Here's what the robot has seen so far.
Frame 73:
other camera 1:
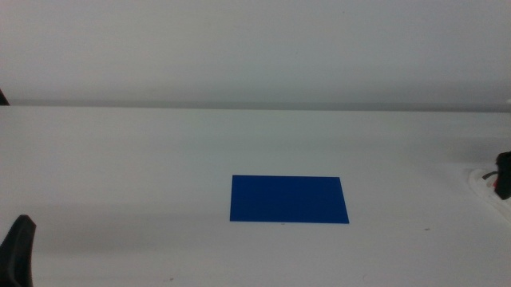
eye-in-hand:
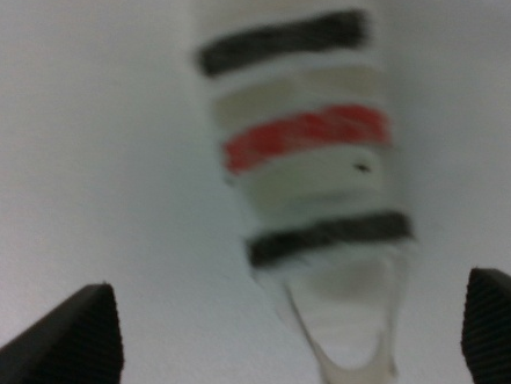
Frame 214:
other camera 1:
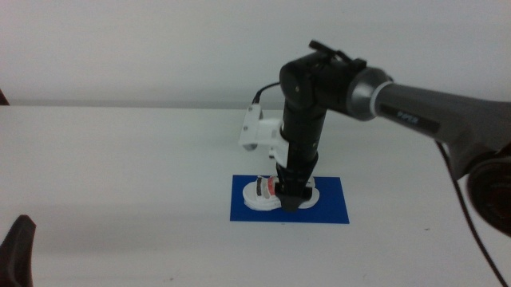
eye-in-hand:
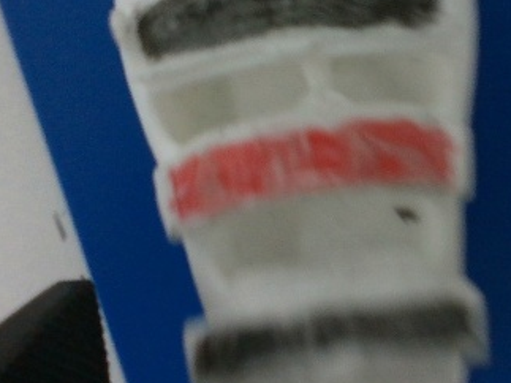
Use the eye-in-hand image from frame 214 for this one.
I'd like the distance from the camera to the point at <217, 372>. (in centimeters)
11.9 cm
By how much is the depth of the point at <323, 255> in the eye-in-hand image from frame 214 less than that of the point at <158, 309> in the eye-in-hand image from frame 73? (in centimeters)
7.4 cm
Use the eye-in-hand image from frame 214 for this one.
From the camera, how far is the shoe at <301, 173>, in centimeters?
10.9 cm
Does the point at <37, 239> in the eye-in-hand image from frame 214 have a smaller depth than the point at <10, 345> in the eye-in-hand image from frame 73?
no
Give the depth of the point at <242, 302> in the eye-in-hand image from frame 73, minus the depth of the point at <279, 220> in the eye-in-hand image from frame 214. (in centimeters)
7.3 cm
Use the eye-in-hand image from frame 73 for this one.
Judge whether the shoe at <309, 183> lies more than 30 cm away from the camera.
no
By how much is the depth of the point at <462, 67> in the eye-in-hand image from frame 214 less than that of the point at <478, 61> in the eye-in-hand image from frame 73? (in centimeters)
3.6 cm
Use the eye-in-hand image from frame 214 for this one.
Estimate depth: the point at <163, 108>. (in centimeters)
11.6 cm
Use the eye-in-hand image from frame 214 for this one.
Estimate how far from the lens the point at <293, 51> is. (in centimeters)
10.8 cm
